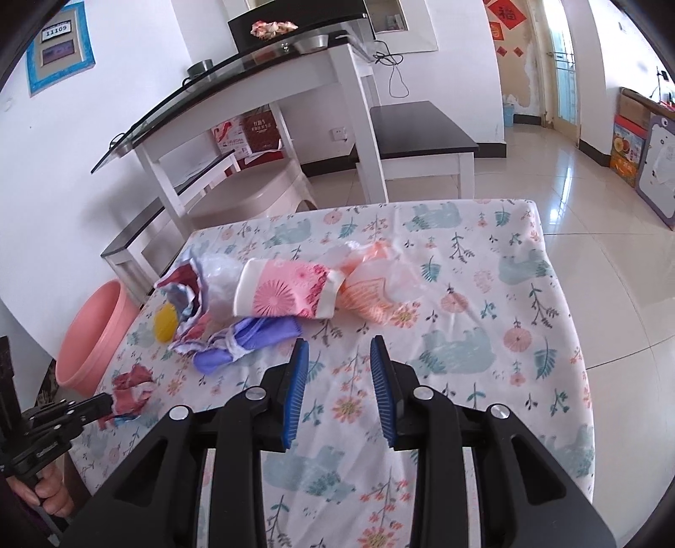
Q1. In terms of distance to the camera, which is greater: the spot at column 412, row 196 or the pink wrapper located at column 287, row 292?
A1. Of the spot at column 412, row 196 and the pink wrapper located at column 287, row 292, the one with the larger depth is the spot at column 412, row 196.

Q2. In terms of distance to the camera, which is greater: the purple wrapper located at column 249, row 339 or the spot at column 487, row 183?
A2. Of the purple wrapper located at column 249, row 339 and the spot at column 487, row 183, the one with the larger depth is the spot at column 487, row 183.

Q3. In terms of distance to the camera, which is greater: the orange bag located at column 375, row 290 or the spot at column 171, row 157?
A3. Of the orange bag located at column 375, row 290 and the spot at column 171, row 157, the one with the larger depth is the spot at column 171, row 157.

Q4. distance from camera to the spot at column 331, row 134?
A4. The distance between the lens and the spot at column 331, row 134 is 156.9 centimetres.

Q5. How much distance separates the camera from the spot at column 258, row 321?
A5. From where the picture was taken, the spot at column 258, row 321 is about 20.1 centimetres away.

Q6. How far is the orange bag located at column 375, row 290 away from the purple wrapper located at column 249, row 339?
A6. From the orange bag located at column 375, row 290 to the purple wrapper located at column 249, row 339 it is 10.9 centimetres.

